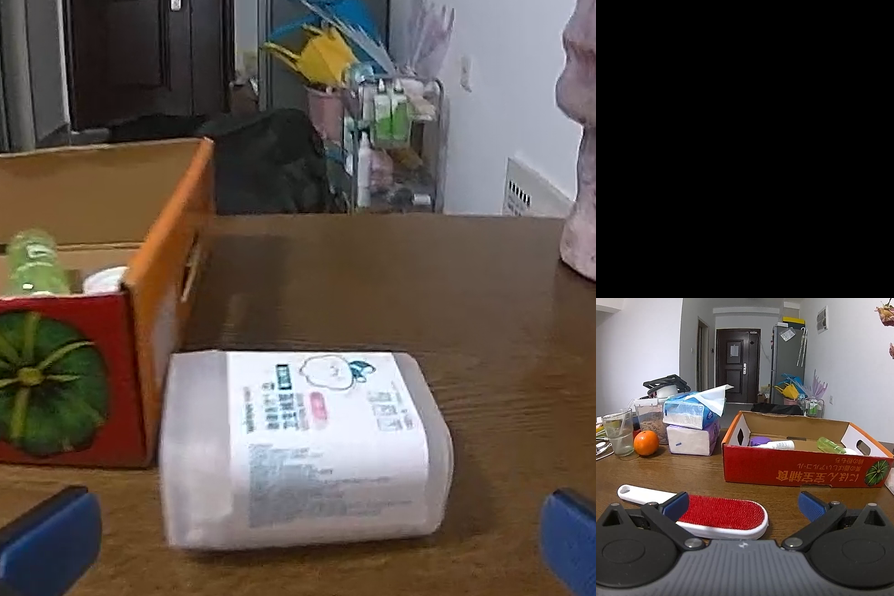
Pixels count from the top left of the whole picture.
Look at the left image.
distance camera to the printed label @ [308, 451]	18 centimetres
true width of the printed label @ [308, 451]	5 centimetres
